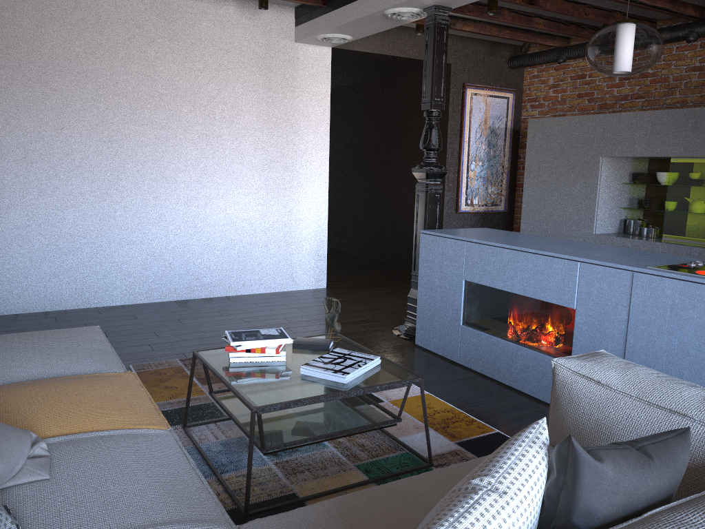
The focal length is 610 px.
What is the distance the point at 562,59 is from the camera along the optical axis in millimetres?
6471

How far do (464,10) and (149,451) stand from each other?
4.72m

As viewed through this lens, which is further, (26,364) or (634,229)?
(634,229)

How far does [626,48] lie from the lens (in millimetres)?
2884

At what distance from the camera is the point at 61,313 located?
5.06 m

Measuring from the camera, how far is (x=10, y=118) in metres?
4.76

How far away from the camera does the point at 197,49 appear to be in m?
5.38

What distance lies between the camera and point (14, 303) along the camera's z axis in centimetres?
497

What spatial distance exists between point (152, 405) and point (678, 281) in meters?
2.25

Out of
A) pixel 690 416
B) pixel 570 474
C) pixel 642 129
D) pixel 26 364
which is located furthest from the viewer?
pixel 642 129

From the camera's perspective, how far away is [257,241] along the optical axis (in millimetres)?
5946

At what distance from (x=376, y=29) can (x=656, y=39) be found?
9.09 ft

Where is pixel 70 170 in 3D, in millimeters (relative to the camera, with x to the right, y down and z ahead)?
(-2321, -806, 5026)

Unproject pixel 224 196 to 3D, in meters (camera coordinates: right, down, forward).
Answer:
(-1.20, -0.67, 5.71)

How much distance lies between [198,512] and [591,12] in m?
5.38

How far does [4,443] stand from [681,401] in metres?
1.82

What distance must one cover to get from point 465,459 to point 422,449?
0.65 ft

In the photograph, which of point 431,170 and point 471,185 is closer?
point 431,170

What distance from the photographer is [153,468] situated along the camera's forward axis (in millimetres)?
1751

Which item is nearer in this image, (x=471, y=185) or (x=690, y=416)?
(x=690, y=416)

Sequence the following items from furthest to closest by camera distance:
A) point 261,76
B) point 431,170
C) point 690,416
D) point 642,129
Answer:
point 261,76, point 642,129, point 431,170, point 690,416

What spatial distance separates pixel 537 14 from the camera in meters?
5.74

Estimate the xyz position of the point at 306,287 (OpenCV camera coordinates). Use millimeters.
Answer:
(-479, 197, 6295)
